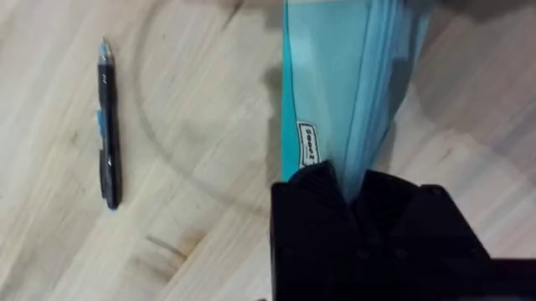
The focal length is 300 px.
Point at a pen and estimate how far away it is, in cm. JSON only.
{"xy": [107, 133], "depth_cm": 25.9}
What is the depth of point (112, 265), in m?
0.309
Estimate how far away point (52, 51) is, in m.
0.247
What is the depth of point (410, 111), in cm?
25.3
